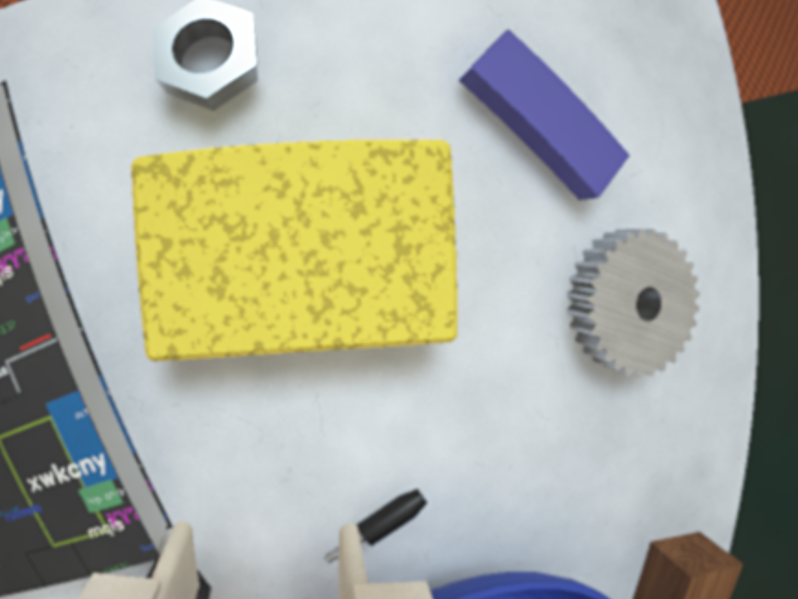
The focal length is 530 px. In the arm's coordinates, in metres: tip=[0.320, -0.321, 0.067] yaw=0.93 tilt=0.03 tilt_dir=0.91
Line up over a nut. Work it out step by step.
Nut: at (199, 28)
Going straight down, the gripper lands at: (273, 463)
Error right in the image ≈ -0.026 m
Error up in the image ≈ 0.153 m
Image right, in the arm's axes = (cos(yaw), sin(yaw)) = (cos(0.93), sin(0.93)) = (0.598, 0.802)
Image up, in the arm's axes = (-sin(yaw), cos(yaw)) = (-0.802, 0.598)
Move = error right × image right + error up × image up = -0.026 × (0.598, 0.802) + 0.153 × (-0.802, 0.598) = (-0.138, 0.071) m
Goal = tip + move = (0.320, -0.321) + (-0.138, 0.071) = (0.182, -0.250) m
Distance to move = √((-0.138)² + 0.071²) = 0.155 m
Lined up to begin with (within 0.02 m)? 0.155 ≥ 0.02, so no
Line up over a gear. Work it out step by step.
Gear: at (616, 292)
Going straight down, the gripper lands at: (273, 463)
Error right in the image ≈ 0.121 m
Error up in the image ≈ 0.067 m
Image right, in the arm's axes = (cos(yaw), sin(yaw)) = (cos(0.93), sin(0.93)) = (0.598, 0.802)
Image up, in the arm's axes = (-sin(yaw), cos(yaw)) = (-0.802, 0.598)
Move = error right × image right + error up × image up = 0.121 × (0.598, 0.802) + 0.067 × (-0.802, 0.598) = (0.019, 0.137) m
Goal = tip + move = (0.320, -0.321) + (0.019, 0.137) = (0.339, -0.184) m
Distance to move = √(0.019² + 0.137²) = 0.138 m
Lined up to begin with (within 0.02 m)? 0.138 ≥ 0.02, so no
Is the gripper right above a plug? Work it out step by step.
Plug: at (386, 520)
Going straight down, the gripper lands at: (273, 463)
Error right in the image ≈ 0.041 m
Error up in the image ≈ -0.020 m
Image right, in the arm's axes = (cos(yaw), sin(yaw)) = (cos(0.93), sin(0.93)) = (0.598, 0.802)
Image up, in the arm's axes = (-sin(yaw), cos(yaw)) = (-0.802, 0.598)
Move = error right × image right + error up × image up = 0.041 × (0.598, 0.802) + (-0.020) × (-0.802, 0.598) = (0.041, 0.021) m
Goal = tip + move = (0.320, -0.321) + (0.041, 0.021) = (0.361, -0.300) m
Distance to move = √(0.041² + 0.021²) = 0.046 m
Lined up (within 0.02 m)? 0.046 ≥ 0.02, so no
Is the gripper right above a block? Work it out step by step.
Block: at (546, 117)
Going straight down, the gripper lands at: (273, 463)
Error right in the image ≈ 0.092 m
Error up in the image ≈ 0.126 m
Image right, in the arm's axes = (cos(yaw), sin(yaw)) = (cos(0.93), sin(0.93)) = (0.598, 0.802)
Image up, in the arm's axes = (-sin(yaw), cos(yaw)) = (-0.802, 0.598)
Move = error right × image right + error up × image up = 0.092 × (0.598, 0.802) + 0.126 × (-0.802, 0.598) = (-0.046, 0.149) m
Goal = tip + move = (0.320, -0.321) + (-0.046, 0.149) = (0.274, -0.172) m
Distance to move = √((-0.046)² + 0.149²) = 0.156 m
Lined up (within 0.02 m)? 0.156 ≥ 0.02, so no
